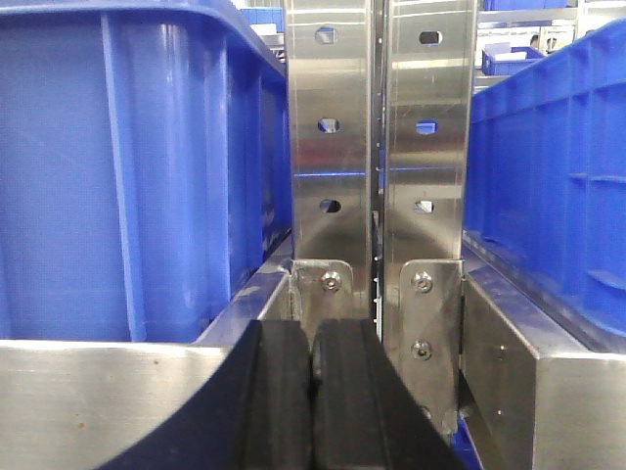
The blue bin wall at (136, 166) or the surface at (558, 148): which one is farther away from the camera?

The surface at (558, 148) lies farther out.

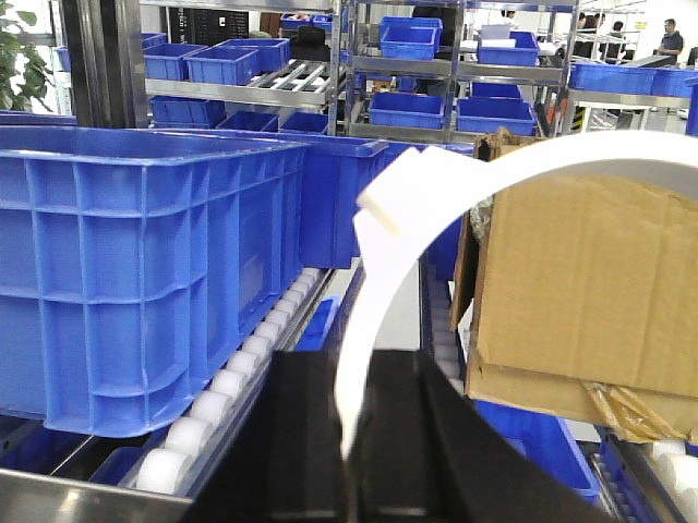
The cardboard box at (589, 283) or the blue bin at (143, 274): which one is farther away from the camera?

The cardboard box lies farther out.

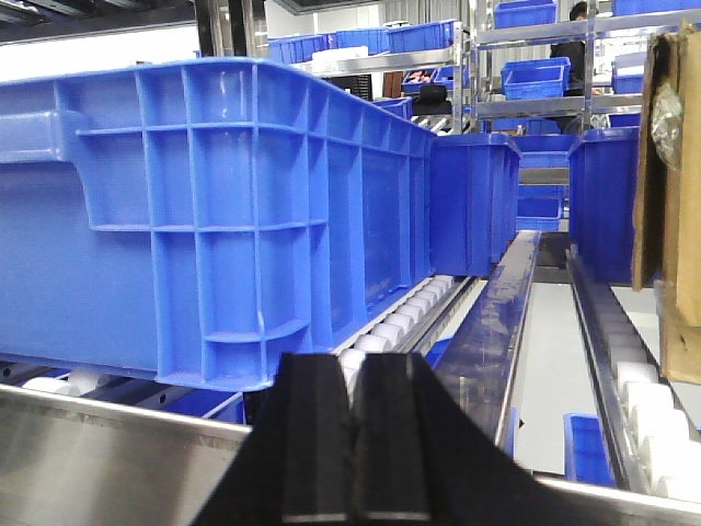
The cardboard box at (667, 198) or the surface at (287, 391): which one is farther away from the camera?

The cardboard box at (667, 198) lies farther out.

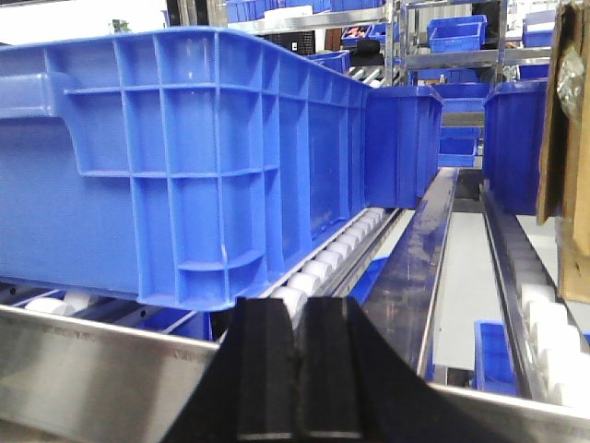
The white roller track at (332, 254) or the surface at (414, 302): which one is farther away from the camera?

The white roller track at (332, 254) lies farther out.

